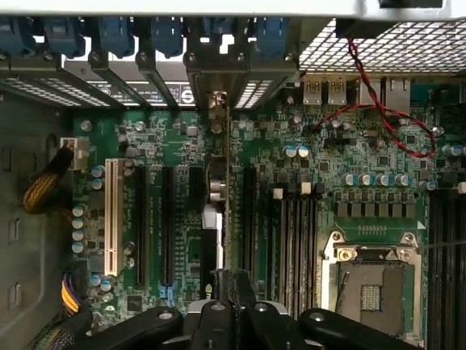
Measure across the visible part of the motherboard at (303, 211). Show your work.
Physical size ≈ 27.3 cm
Endpoints: (74, 207), (429, 214)
Size in the image = √((429 - 74)² + (214 - 207)²) = 355 px
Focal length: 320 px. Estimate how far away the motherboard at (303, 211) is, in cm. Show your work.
Depth = focal length · physical size / size in the image = 320 · 27.3 / 355 = 24.6 cm
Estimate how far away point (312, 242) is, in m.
0.242
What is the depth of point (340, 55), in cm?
17.5
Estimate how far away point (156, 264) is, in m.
0.246
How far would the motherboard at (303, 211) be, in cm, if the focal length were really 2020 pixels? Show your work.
Depth = focal length · physical size / size in the image = 2020 · 27.3 / 355 = 155.3 cm
